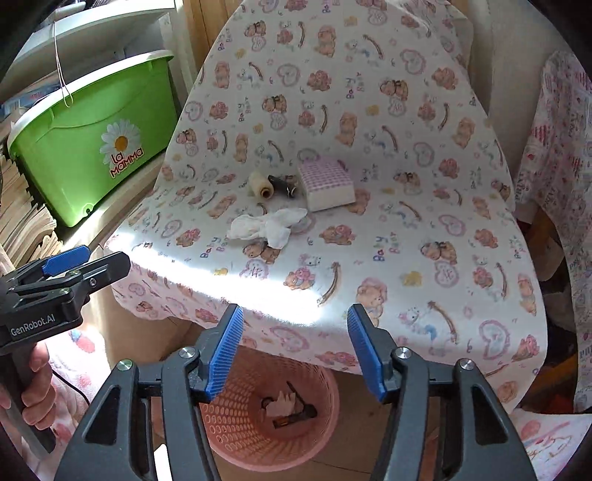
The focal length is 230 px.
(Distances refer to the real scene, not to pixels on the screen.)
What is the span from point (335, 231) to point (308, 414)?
0.45m

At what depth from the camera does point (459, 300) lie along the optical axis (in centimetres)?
14.3

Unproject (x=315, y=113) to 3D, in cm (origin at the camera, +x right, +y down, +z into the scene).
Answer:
(2.7, -18.6, 27.2)

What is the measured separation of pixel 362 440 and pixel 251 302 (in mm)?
469

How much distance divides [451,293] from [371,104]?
0.25m

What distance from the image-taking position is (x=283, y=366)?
18.12 inches

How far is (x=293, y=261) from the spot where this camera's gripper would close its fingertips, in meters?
0.07

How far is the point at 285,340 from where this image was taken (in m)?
0.18

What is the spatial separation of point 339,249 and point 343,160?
16.1 centimetres

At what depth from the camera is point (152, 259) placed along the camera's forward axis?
0.748ft

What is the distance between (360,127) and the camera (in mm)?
266

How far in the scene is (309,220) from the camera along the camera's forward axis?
0.772 ft

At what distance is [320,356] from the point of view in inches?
6.82

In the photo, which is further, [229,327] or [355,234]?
[355,234]

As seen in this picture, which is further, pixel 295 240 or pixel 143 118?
pixel 143 118

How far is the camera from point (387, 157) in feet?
0.91

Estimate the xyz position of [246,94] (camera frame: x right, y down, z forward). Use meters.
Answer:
(-0.073, -0.233, 0.277)

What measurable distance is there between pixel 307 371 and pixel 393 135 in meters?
0.45

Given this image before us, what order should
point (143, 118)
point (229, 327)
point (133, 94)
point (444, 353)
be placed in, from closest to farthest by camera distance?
point (229, 327) → point (444, 353) → point (133, 94) → point (143, 118)

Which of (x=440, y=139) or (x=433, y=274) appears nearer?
(x=433, y=274)

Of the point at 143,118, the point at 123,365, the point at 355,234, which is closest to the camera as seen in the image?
the point at 123,365

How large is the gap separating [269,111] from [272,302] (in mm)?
264

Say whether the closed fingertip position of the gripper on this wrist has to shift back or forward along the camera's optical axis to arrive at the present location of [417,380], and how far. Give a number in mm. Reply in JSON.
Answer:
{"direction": "back", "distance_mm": 70}

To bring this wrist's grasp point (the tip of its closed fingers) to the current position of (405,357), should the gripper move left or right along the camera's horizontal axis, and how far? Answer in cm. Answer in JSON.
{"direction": "right", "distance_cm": 4.0}

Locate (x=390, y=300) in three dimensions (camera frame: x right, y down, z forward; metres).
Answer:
(0.070, 0.038, 0.157)

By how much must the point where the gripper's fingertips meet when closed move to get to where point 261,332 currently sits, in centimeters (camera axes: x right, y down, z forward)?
(-3.1, 3.5, 5.8)

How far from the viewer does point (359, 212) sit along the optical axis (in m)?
0.23
